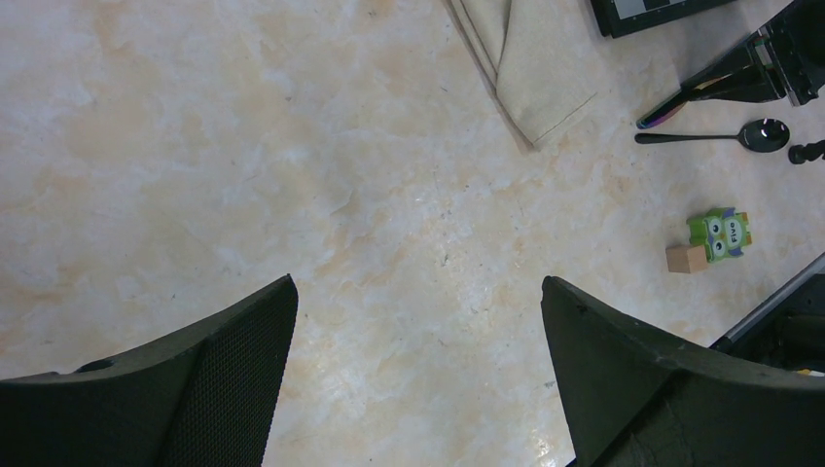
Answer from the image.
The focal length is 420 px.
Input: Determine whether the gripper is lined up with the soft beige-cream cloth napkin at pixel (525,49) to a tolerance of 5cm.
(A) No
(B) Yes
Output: A
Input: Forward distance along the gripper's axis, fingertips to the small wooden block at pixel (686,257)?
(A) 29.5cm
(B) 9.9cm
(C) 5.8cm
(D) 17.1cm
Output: D
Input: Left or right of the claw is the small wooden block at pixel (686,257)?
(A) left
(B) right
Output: B
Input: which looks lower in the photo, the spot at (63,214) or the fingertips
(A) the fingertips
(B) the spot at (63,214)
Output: A
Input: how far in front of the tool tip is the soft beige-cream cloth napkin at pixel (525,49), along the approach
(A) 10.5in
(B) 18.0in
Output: A
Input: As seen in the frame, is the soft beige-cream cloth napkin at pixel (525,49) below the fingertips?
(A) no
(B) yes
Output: A
